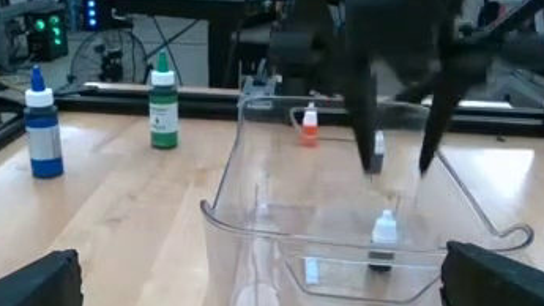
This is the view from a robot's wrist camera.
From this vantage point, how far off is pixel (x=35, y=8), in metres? It's 3.666 m away.
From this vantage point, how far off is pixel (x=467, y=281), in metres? It's 0.100 m away.
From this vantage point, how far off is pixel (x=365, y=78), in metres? It's 0.347 m away.
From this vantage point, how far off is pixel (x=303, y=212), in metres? It's 0.485 m away.
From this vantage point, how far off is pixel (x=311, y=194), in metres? It's 0.495 m away.
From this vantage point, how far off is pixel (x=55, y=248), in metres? It's 0.401 m away.
